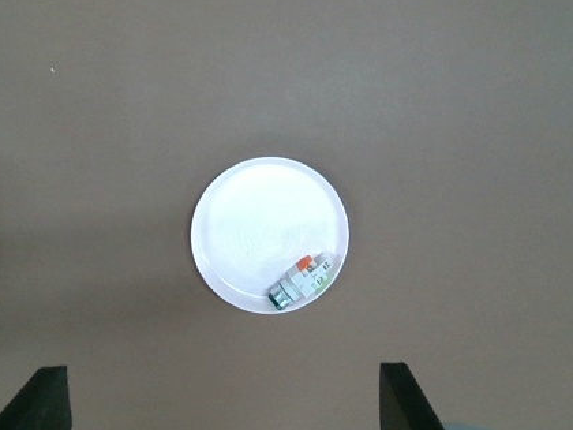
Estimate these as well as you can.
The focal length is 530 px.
How far off is the surface at (321, 423) from whoever took this picture? A rough figure will do. Say it as you would aloud. Sixty-seven centimetres.
Using depth, how far is the surface at (89, 326) from the pink plate seen at (258, 216)? A rough figure will do. Say it as you would aloud. Twenty-four centimetres.
Range to the pink plate seen at (258, 216)? A rough figure will do. Say it as you would aloud. Sixty-three centimetres.
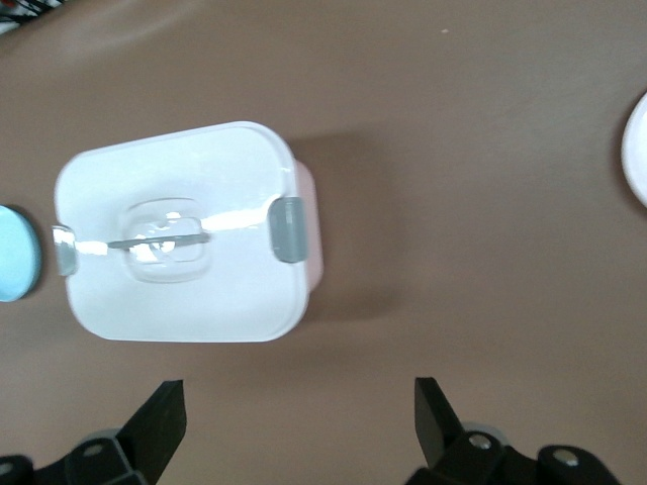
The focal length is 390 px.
How far off is the box seen at (181, 237) from whoever took this picture? A rough figure will do. Say it as you would aloud. Forty-four centimetres.
Using depth, how far is the box seen at (181, 237) from the surface at (532, 358)? A rough figure will do. Say it as you would aloud. Forty-four centimetres.
Range to the surface at (617, 230)? A rough figure will do. Say it as you would aloud. Forty-four centimetres.
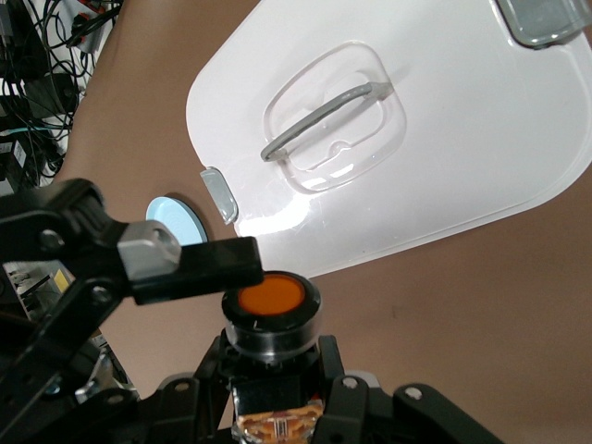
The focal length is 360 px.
How far off is the surface at (467, 265) from whoever took this picture? A rough figure will do. Say it as you would aloud. Forty-one centimetres.
Using depth, how far is the orange switch seen at (272, 299) from the surface at (481, 382)? A rough figure will do. Say it as you would aloud. Forty-three centimetres.
Range to the orange switch seen at (272, 299)? A rough figure will do. Say it as you would aloud. Thirteen centimetres.
